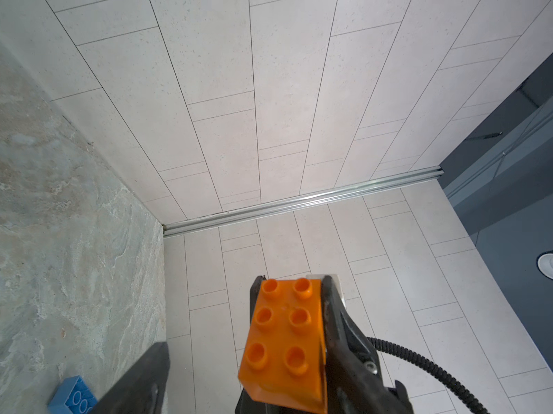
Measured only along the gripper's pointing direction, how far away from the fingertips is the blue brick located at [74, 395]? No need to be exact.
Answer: Approx. 89 mm.
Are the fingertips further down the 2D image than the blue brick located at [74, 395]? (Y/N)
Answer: N.
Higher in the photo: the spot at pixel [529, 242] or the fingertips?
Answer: In the photo, the spot at pixel [529, 242] appears higher than the fingertips.
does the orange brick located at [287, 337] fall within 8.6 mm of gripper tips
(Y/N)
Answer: N
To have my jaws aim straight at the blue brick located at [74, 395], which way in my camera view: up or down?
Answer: Move the hand down.
